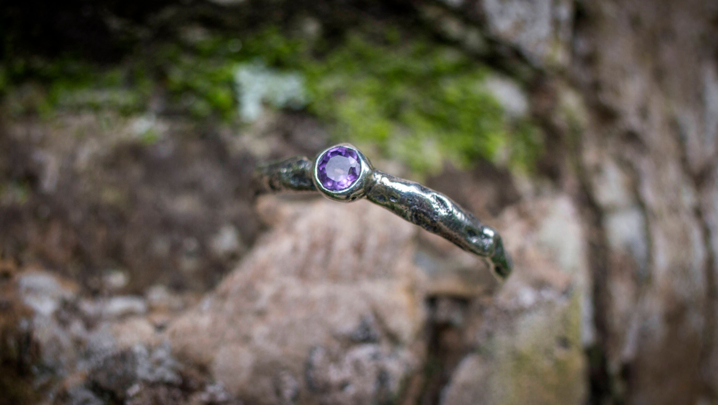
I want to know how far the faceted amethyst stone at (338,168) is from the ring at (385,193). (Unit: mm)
4 mm.
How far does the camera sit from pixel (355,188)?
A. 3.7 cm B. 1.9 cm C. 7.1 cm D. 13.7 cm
A. 3.7 cm
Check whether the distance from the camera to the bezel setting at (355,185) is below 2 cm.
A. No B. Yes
A. No
